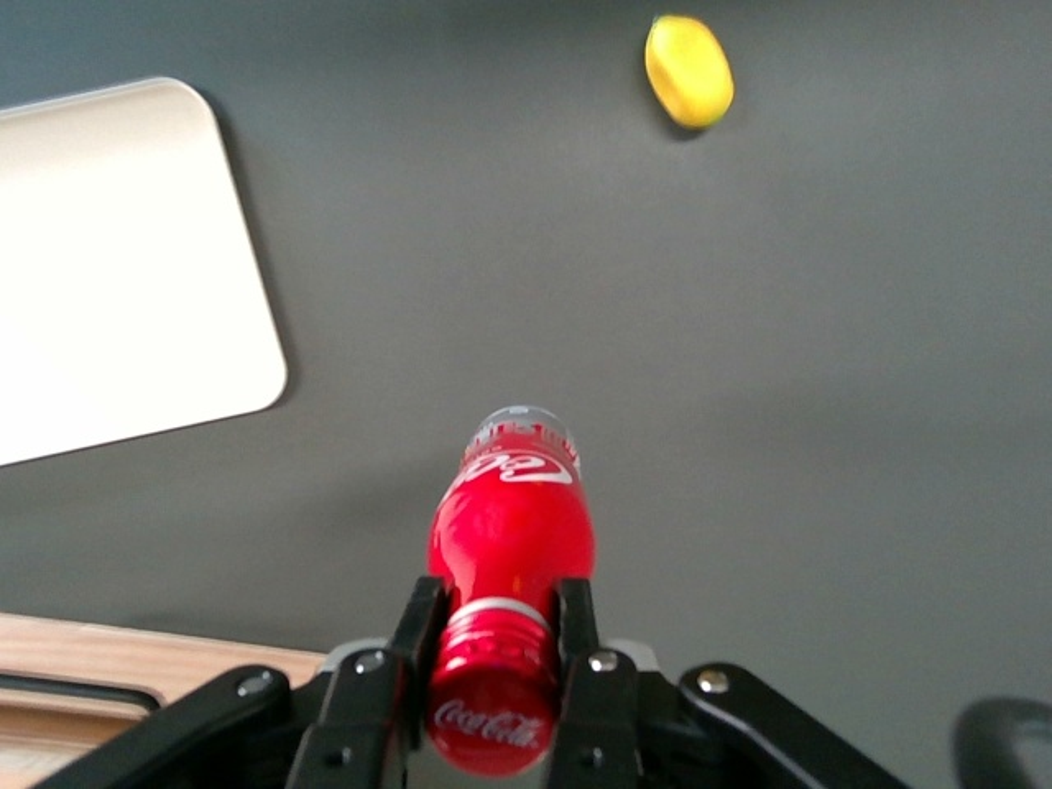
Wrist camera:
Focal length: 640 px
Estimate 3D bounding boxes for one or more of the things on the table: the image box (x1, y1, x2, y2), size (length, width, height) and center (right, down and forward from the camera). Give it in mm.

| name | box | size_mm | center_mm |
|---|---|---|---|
| yellow mango | [644, 15, 735, 130] | [84, 55, 38] | [121, -245, 482] |

